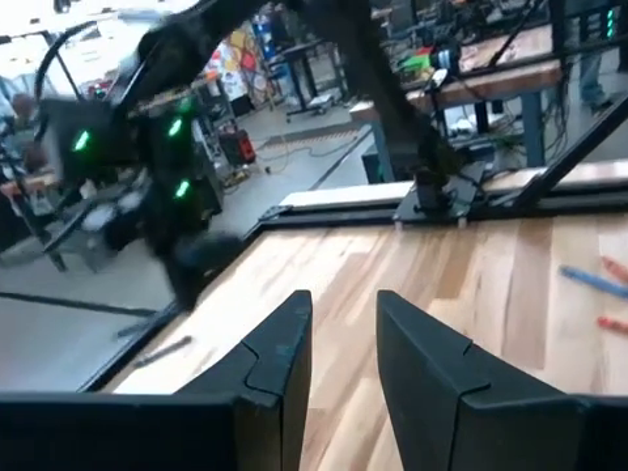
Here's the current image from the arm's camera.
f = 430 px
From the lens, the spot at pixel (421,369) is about 7.5 cm away.
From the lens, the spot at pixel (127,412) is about 3.3 cm away.
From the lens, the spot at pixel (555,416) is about 4.3 cm away.
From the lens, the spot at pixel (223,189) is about 444.6 cm away.
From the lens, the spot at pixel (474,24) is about 216.5 cm away.
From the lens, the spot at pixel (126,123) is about 37.1 cm away.
